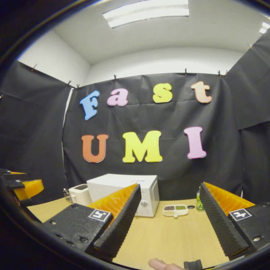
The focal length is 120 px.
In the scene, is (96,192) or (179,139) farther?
(179,139)

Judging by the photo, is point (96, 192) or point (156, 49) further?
point (156, 49)

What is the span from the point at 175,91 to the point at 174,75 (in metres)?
0.273

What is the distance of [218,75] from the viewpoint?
3.105 ft

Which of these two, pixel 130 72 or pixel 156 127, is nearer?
pixel 156 127

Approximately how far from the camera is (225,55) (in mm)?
1210

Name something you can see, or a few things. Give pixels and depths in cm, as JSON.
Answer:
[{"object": "food tray", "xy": [175, 210], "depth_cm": 60.1}]

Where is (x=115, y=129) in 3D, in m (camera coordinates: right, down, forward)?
(-0.184, -0.058, 1.146)

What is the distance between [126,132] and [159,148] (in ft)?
1.113

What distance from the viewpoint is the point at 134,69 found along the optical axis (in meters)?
1.583

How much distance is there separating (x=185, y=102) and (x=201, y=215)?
1.042 metres

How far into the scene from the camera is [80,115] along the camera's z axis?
123.0 centimetres

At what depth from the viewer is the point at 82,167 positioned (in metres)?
1.119

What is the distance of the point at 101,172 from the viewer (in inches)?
42.94

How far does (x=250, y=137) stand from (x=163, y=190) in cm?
87.0

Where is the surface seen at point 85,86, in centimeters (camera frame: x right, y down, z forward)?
(-67.6, -67.3, 132.2)

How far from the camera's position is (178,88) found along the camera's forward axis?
105.5 cm

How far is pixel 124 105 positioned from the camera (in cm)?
116.3
